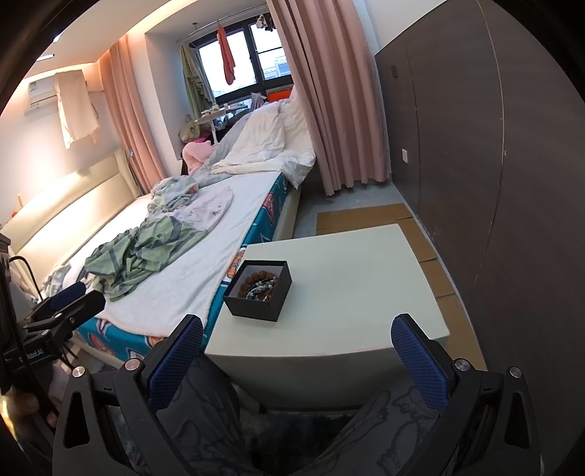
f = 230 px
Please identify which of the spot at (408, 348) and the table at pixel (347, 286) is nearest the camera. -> the spot at (408, 348)
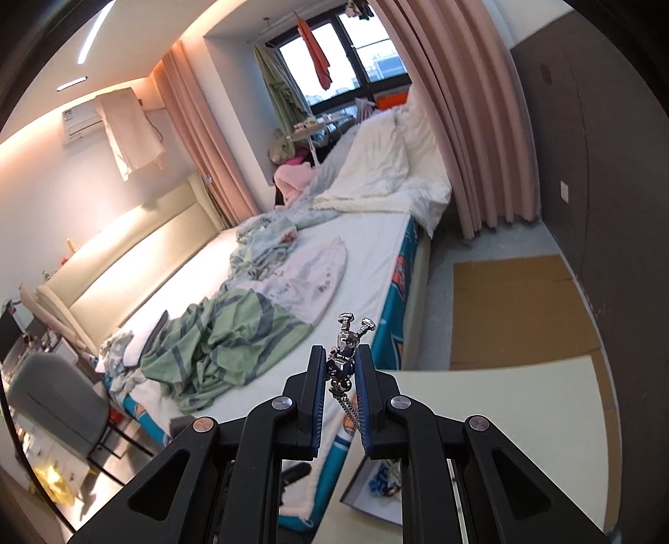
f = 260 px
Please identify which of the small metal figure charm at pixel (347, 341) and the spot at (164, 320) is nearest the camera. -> the small metal figure charm at pixel (347, 341)
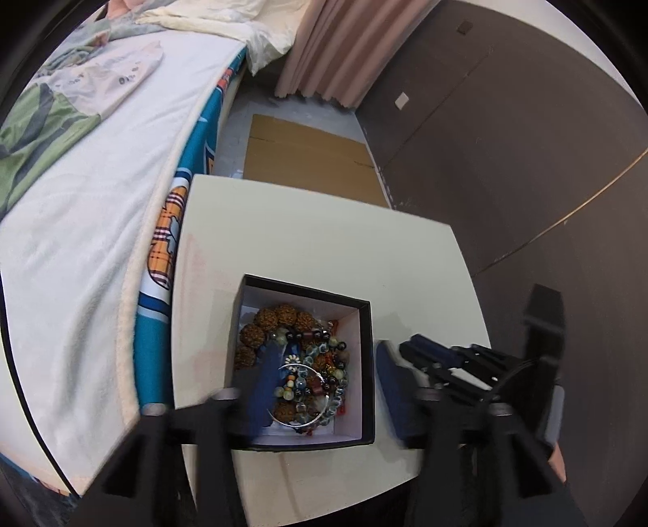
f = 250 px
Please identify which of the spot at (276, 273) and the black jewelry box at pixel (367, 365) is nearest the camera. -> the black jewelry box at pixel (367, 365)
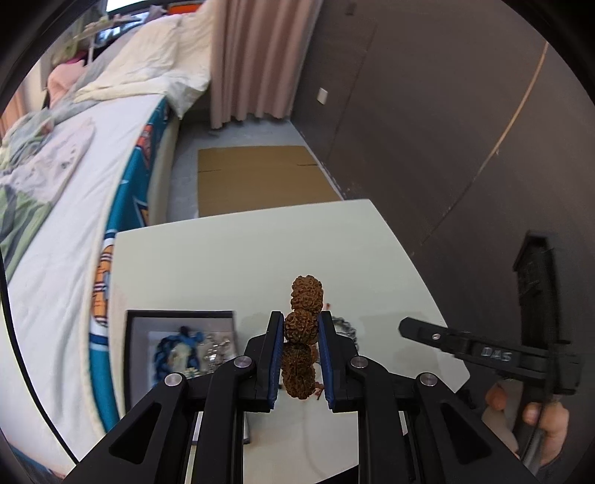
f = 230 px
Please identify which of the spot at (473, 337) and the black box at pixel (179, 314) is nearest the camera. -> the spot at (473, 337)
